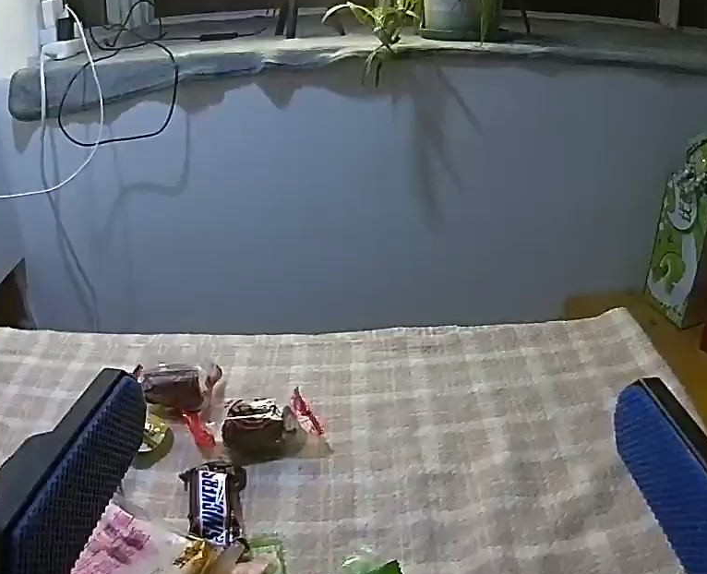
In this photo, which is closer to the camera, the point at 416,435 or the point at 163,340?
the point at 416,435

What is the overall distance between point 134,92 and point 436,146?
46.6 cm

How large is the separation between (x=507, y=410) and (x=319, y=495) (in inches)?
5.95

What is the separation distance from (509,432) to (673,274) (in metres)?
0.657

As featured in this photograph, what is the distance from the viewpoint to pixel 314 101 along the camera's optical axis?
793 millimetres

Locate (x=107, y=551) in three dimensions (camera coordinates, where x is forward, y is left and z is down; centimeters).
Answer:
(25.8, 12.9, 14.3)

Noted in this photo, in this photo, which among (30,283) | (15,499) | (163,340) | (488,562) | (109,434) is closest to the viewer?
(15,499)

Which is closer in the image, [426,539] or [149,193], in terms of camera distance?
[426,539]

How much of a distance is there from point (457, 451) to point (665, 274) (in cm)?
70.8

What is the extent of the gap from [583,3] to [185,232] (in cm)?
131.5

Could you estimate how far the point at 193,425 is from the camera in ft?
1.210

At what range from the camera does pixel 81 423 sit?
89mm

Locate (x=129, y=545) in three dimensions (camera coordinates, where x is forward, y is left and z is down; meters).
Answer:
(0.263, 0.118, 0.140)

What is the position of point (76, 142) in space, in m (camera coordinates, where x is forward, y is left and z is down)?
(0.803, 0.442, -0.217)

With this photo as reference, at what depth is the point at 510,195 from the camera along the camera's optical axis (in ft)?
2.865

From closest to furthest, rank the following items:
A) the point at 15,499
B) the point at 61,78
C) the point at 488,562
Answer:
the point at 15,499 → the point at 488,562 → the point at 61,78

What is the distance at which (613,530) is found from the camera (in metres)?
0.296

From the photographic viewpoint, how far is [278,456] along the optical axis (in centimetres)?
37.2

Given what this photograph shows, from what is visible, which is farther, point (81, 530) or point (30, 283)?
point (30, 283)

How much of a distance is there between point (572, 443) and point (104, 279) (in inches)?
32.24

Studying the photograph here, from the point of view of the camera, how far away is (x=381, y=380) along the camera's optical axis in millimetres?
439

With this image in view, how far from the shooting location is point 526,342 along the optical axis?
1.537ft

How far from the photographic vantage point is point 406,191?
0.866 m
